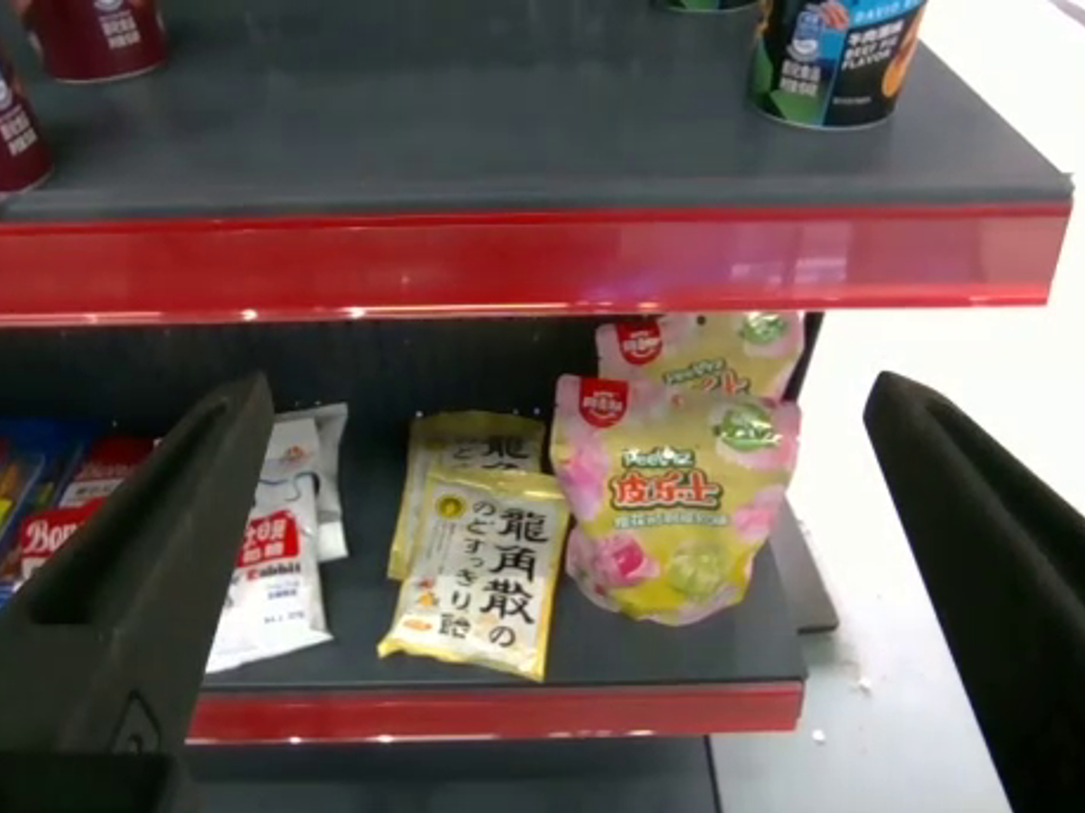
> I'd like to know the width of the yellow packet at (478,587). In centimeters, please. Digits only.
12
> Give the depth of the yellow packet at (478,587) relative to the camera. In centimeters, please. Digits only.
64
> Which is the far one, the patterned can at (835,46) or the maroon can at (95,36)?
maroon can
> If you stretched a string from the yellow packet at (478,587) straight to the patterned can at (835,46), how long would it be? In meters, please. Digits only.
0.46
